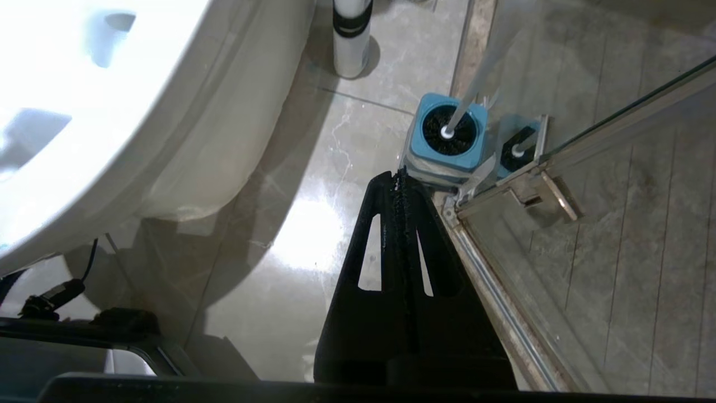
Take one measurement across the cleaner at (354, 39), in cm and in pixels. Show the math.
True size ≈ 6.1 cm
Opposite edges: (333, 39), (368, 39)
Apparent size = 368 − 333 = 35 px
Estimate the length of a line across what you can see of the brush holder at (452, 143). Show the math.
True size ≈ 10.9 cm
Opposite edges: (408, 131), (483, 153)
Apparent size = √((483 − 408)² + (153 − 131)²) = 78 px
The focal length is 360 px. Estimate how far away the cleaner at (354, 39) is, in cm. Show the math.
Distance = focal length × true size ÷ apparent size = 360 × 6.1 ÷ 35 = 62.7 cm
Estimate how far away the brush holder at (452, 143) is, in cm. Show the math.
Distance = focal length × true size ÷ apparent size = 360 × 10.9 ÷ 78 = 50.3 cm
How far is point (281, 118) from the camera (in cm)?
70.0
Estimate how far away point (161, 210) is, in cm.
52.9
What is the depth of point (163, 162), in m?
0.344
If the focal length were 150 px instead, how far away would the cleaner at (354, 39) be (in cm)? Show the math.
Distance = focal length × true size ÷ apparent size = 150 × 6.1 ÷ 35 = 26.1 cm
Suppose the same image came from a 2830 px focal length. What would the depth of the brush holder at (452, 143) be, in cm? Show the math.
Distance = focal length × true size ÷ apparent size = 2830 × 10.9 ÷ 78 = 395.5 cm
